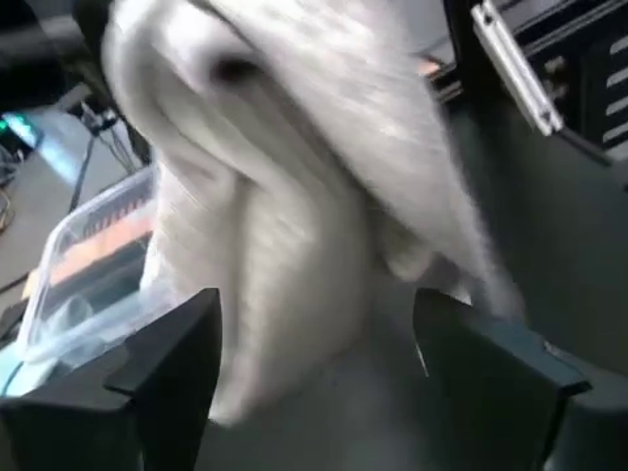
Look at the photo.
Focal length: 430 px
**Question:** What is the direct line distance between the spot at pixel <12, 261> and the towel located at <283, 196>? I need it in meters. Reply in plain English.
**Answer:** The straight-line distance between the spot at pixel <12, 261> and the towel located at <283, 196> is 3.093 meters.

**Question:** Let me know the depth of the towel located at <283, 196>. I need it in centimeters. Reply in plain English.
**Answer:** The range from the camera to the towel located at <283, 196> is 10.1 centimeters.

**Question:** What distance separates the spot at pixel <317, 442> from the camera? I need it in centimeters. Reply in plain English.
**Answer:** In camera coordinates, the spot at pixel <317, 442> has a depth of 31.8 centimeters.

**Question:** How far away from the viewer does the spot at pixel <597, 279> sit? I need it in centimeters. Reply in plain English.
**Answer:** The camera is separated from the spot at pixel <597, 279> by 31.4 centimeters.

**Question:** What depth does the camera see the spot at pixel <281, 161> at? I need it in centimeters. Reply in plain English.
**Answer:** Seen from the camera, the spot at pixel <281, 161> lies at a depth of 9.7 centimeters.

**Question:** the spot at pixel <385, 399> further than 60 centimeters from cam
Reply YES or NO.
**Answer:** NO

